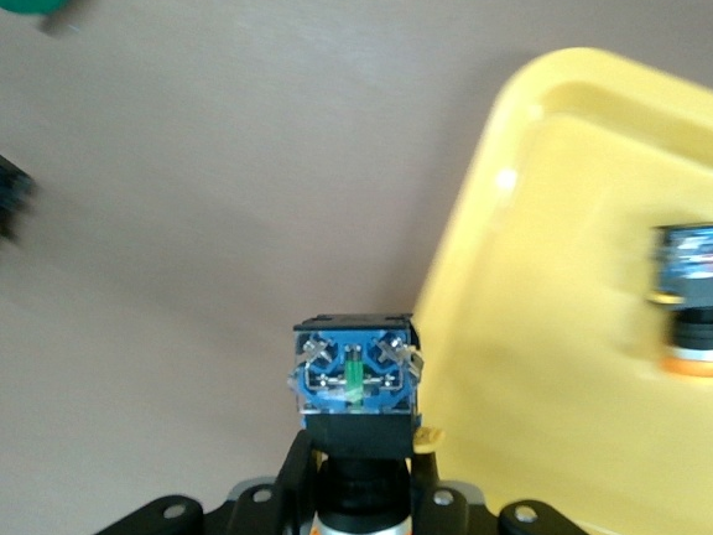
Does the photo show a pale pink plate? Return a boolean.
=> false
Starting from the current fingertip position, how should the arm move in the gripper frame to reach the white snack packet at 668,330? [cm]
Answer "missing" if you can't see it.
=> missing
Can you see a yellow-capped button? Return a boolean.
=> true
